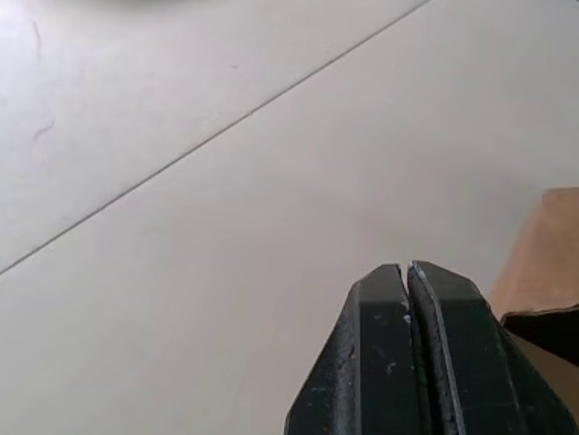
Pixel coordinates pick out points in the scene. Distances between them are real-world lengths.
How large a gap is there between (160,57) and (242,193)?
0.122 meters

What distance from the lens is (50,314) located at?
21.9 centimetres

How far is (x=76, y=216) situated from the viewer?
257mm

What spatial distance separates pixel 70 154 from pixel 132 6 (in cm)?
15.4

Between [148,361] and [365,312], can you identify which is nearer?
[365,312]

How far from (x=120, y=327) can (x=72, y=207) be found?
2.62 inches

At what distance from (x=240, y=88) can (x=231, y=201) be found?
95mm

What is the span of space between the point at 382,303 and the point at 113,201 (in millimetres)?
214

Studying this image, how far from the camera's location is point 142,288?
234mm

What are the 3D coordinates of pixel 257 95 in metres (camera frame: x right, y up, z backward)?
(-0.018, 0.070, -0.347)

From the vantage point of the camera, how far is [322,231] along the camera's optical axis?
0.900 feet

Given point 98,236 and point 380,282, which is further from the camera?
point 98,236

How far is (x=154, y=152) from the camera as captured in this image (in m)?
0.295

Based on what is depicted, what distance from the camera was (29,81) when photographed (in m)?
0.319

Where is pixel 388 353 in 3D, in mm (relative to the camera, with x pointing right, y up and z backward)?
(11, -15, -67)

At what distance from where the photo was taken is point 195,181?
0.936ft

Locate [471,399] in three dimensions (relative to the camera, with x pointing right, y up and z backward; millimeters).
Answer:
(19, -19, -60)

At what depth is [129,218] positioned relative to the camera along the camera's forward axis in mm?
261

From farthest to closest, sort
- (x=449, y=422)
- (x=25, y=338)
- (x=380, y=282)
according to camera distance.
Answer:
(x=25, y=338) > (x=380, y=282) > (x=449, y=422)

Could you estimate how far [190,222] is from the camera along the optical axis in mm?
266

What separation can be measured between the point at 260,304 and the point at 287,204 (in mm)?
63

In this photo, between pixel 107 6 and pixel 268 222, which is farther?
pixel 107 6

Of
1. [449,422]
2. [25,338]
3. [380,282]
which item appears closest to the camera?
[449,422]
